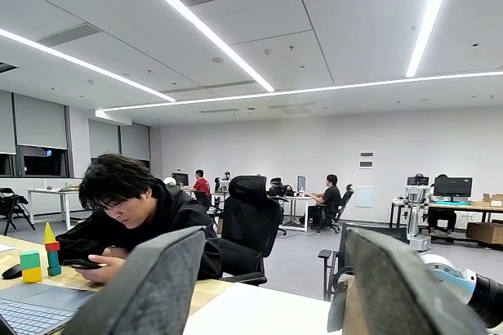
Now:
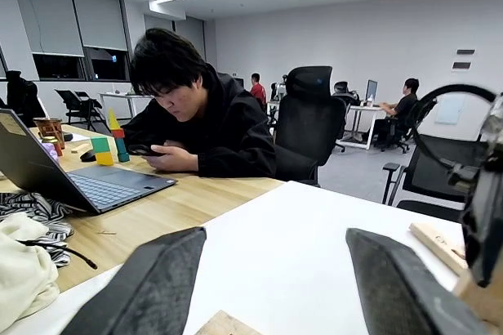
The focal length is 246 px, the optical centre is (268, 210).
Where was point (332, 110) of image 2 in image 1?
[270, 211]
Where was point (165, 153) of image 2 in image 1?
[104, 264]
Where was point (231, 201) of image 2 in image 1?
hidden
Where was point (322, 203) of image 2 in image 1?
[268, 304]
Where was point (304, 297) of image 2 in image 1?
out of view
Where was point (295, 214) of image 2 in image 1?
[243, 320]
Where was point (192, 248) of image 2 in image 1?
on the gripper
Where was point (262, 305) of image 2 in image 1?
out of view
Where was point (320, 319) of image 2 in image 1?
out of view
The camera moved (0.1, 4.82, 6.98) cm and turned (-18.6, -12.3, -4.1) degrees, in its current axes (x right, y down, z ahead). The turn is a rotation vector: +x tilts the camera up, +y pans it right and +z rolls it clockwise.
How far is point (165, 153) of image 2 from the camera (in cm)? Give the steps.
In image 1: (104, 264)
Lens distortion: small
Without the rotation = (104, 264) rotated by (18.6, 12.3, 4.1) degrees = (173, 173)
Disparity in y = 173 - 153 = 20 px
Pixels from centre = 173 - 210 = -37 px
Depth = (focal length × move down - pixels from centre × move ahead) / disparity = (246 × 4.82 - (-37) × 6.98) / 20 = (1185.72 - (-258.26)) / 20 = 1443.98 / 20 = 72.2 cm
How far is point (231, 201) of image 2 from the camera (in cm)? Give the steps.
In image 1: hidden, so can't triangulate
Depth by eye ≈ 59.4 cm
